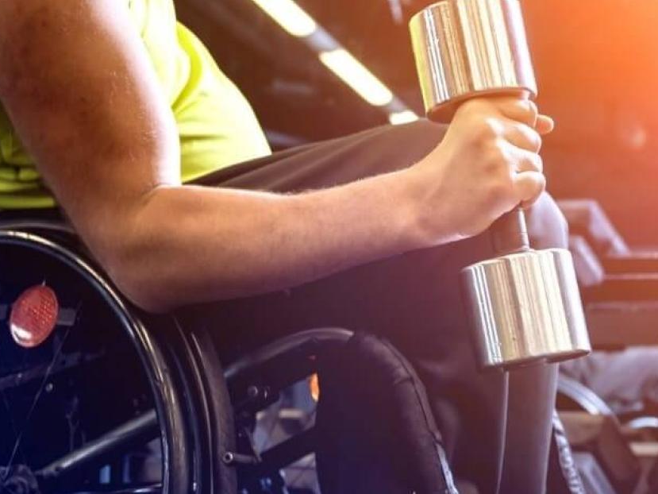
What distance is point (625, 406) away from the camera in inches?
169

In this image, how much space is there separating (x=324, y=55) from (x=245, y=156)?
10.5ft

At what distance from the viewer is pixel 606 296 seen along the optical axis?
2.24 meters

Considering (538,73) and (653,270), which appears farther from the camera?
(538,73)

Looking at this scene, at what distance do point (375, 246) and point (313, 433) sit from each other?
30 centimetres

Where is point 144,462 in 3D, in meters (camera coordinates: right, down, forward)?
(-0.28, 0.33, 1.54)

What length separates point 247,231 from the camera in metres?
0.76

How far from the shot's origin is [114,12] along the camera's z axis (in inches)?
32.7

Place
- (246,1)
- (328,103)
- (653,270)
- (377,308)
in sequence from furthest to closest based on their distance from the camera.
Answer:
(328,103) > (246,1) > (653,270) > (377,308)

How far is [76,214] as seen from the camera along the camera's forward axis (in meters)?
0.83

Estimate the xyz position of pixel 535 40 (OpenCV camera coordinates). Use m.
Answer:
(1.16, -1.16, 5.76)

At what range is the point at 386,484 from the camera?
0.83 meters

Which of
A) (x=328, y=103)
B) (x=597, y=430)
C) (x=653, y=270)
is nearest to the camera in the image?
(x=597, y=430)

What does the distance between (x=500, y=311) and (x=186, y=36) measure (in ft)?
2.28

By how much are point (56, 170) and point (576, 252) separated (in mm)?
1456

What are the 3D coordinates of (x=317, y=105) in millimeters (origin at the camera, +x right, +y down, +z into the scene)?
(-66, -765, 5452)

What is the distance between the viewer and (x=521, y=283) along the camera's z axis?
701 mm

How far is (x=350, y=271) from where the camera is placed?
89 centimetres

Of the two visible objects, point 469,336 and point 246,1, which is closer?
point 469,336

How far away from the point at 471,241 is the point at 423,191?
10 centimetres

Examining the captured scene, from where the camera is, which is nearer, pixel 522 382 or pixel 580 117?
pixel 522 382

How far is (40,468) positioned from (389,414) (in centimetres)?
40

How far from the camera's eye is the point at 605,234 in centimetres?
232
